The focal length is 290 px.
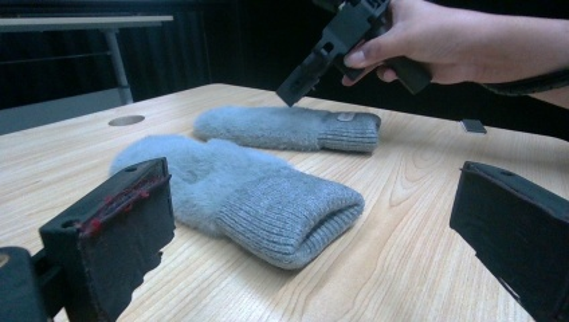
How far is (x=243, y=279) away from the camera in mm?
166

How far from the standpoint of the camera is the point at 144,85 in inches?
66.25

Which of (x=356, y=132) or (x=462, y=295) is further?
(x=356, y=132)

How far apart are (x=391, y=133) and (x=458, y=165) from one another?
0.096 metres

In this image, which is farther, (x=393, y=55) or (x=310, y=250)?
(x=393, y=55)

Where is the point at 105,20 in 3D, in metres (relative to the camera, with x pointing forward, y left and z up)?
(1.098, 0.681, 0.534)

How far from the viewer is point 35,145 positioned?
35.4cm

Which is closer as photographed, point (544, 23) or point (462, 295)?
point (462, 295)

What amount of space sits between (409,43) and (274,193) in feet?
0.588

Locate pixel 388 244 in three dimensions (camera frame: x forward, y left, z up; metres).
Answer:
(0.188, -0.067, -0.054)

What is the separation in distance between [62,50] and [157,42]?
454mm

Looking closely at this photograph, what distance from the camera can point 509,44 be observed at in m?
0.228

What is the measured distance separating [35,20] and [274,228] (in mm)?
1244

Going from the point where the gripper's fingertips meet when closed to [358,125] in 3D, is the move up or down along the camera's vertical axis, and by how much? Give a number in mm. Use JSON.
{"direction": "up", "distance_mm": 45}

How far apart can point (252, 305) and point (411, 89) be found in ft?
0.817

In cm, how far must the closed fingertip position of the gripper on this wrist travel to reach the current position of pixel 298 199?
6.1

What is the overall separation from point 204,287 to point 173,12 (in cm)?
145.9

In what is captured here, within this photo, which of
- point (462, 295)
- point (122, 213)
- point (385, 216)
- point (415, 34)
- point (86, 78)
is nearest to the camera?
point (122, 213)

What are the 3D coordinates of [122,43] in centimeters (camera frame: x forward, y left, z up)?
(151.5, 84.8, 61.7)

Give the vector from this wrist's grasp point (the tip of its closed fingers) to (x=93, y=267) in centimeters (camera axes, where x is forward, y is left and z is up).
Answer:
(-5.4, 4.9, -1.4)

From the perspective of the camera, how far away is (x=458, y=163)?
288 mm

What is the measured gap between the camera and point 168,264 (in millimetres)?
177

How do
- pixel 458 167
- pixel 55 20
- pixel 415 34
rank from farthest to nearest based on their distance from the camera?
pixel 55 20 → pixel 458 167 → pixel 415 34

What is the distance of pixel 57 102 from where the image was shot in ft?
4.483

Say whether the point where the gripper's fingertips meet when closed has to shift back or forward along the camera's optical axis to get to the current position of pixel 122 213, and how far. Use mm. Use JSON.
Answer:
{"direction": "back", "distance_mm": 45}

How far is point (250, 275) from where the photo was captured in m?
0.169

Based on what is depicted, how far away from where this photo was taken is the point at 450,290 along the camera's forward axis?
0.156 metres
